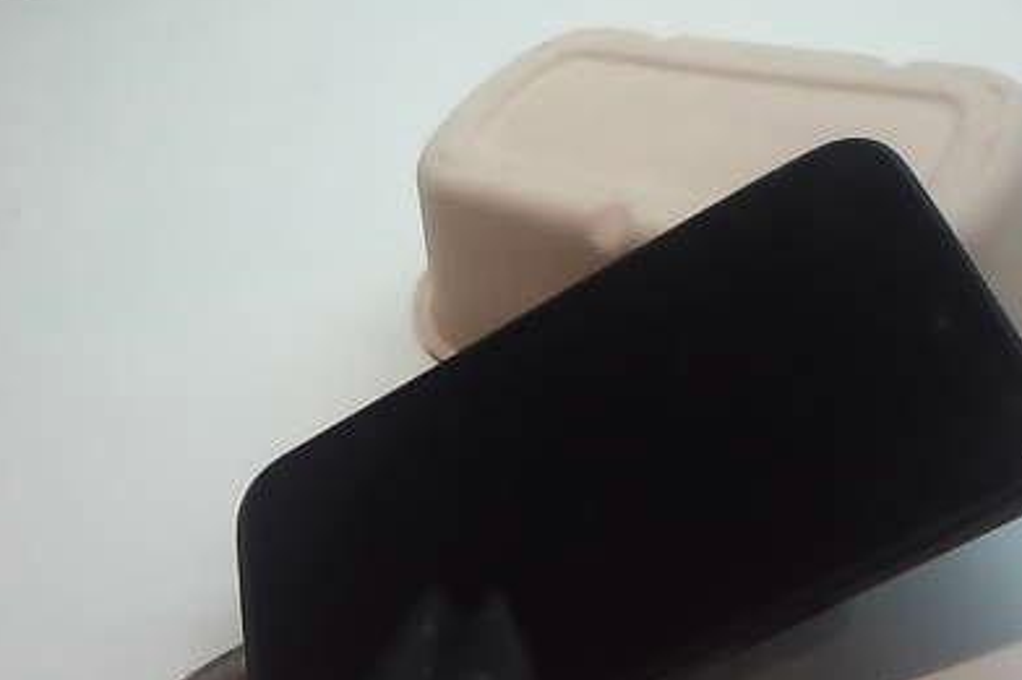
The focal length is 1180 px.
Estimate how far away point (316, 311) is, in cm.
35.9
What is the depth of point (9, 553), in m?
0.314
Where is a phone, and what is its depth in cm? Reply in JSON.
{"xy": [786, 402], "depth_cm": 21.1}
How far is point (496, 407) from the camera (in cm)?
24.0
